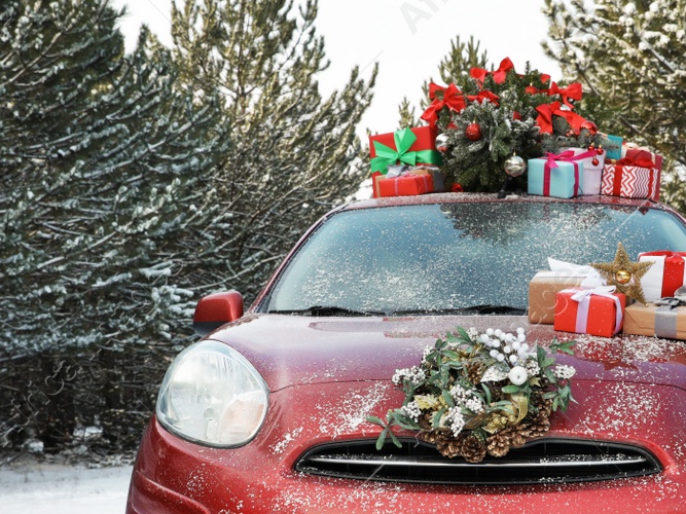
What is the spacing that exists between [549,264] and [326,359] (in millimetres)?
974

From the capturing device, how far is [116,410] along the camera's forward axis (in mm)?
18442

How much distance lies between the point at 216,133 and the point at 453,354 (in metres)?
16.6

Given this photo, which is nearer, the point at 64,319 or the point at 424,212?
the point at 424,212

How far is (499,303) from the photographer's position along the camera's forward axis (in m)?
3.37

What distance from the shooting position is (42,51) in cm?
1398

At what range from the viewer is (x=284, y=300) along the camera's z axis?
3.65 metres

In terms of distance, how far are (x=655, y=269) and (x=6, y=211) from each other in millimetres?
9984

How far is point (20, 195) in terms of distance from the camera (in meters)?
12.0

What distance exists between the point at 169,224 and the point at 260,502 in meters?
12.3

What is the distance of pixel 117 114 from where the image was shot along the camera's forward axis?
1580 centimetres

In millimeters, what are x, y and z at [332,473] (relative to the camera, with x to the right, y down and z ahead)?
(-25, 542, 2573)

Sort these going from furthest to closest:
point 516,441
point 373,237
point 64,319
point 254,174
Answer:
point 254,174 > point 64,319 > point 373,237 > point 516,441

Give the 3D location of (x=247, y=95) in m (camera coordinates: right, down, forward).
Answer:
(-1.97, -3.42, 22.98)

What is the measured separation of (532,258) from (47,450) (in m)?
15.7

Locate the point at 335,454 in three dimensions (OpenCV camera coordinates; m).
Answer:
(-0.02, 0.50, 2.61)

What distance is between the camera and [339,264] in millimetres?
3815

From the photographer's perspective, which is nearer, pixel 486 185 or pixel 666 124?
pixel 486 185

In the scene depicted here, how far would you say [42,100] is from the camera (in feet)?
47.7

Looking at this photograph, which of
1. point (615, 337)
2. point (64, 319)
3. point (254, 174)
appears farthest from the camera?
point (254, 174)

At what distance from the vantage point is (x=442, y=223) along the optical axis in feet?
13.1

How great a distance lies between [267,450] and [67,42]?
13.2 meters
